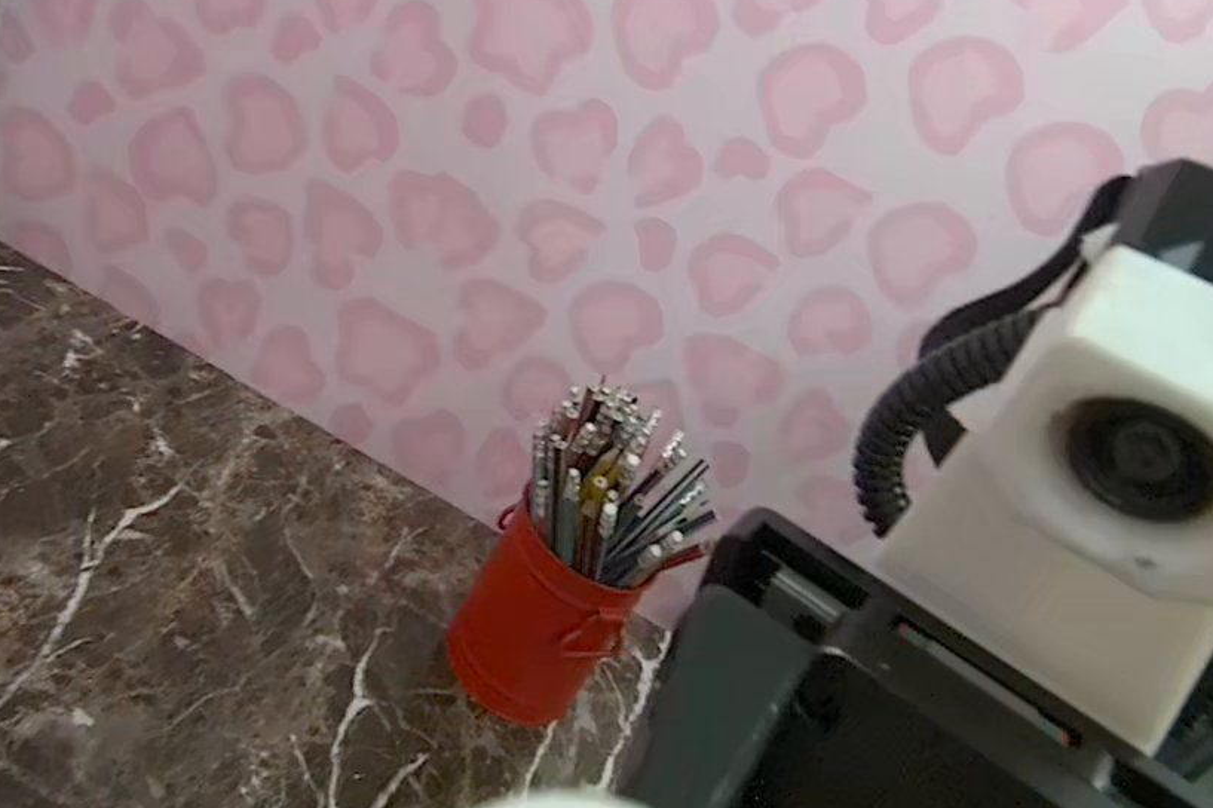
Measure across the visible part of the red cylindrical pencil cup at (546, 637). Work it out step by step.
True size ~ 8.3 cm
Endpoints: (475, 587), (592, 670)
Apparent size = sqrt((592 - 475)**2 + (670 - 587)**2) = 143 px
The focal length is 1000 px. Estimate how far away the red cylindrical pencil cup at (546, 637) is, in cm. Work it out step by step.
Distance = focal length * true size / apparent size = 1000 * 8.3 / 143 = 58.0 cm
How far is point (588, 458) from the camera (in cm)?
55.3
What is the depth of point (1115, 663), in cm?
15.9
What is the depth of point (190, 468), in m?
0.649
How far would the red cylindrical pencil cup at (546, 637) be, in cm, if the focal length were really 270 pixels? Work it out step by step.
Distance = focal length * true size / apparent size = 270 * 8.3 / 143 = 15.7 cm
